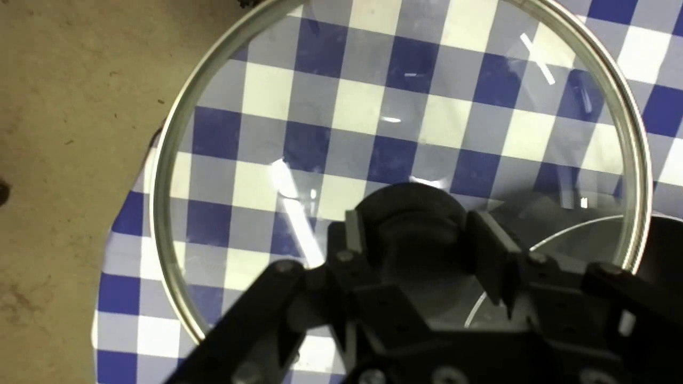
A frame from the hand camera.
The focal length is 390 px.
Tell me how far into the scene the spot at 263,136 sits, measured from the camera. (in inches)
13.9 in

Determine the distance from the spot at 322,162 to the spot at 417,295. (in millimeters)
225 mm

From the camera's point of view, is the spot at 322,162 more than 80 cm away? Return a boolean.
False

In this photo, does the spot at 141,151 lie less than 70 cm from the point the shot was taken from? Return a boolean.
False

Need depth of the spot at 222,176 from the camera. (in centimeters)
36.2 cm

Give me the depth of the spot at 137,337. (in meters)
0.405 m

